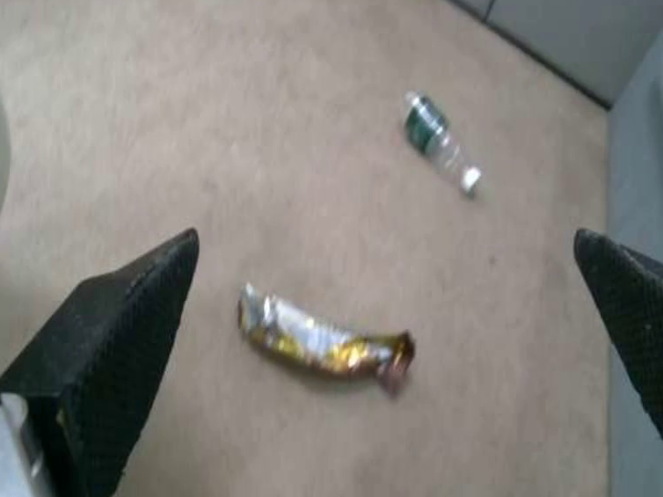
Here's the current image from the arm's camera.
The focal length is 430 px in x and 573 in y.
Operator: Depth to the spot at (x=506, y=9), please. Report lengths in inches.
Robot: Roughly 45.7 inches.
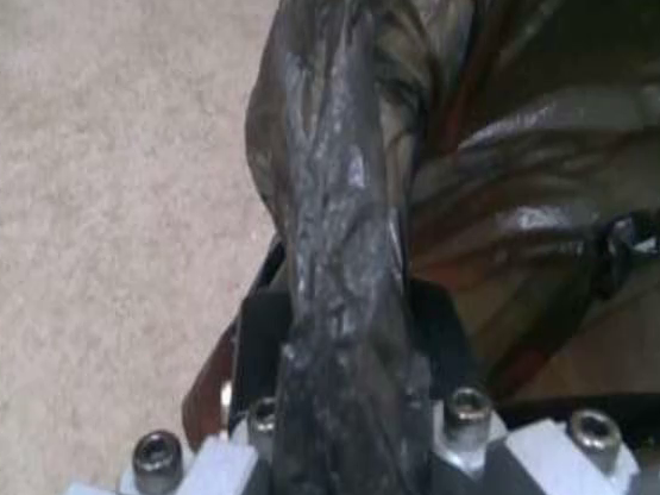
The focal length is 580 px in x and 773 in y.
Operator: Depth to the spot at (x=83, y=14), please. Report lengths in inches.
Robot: Roughly 29.2 inches.
